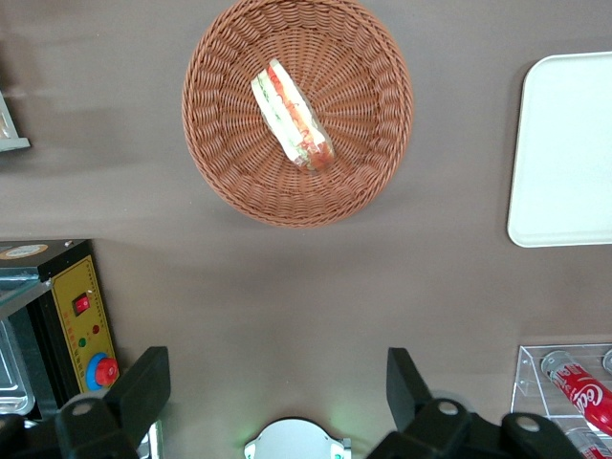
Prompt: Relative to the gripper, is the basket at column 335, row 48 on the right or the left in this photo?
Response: right

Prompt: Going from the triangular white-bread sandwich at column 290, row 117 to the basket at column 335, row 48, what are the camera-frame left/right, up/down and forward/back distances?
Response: right: 5.6cm, then up: 10.8cm, then forward: 5.5cm

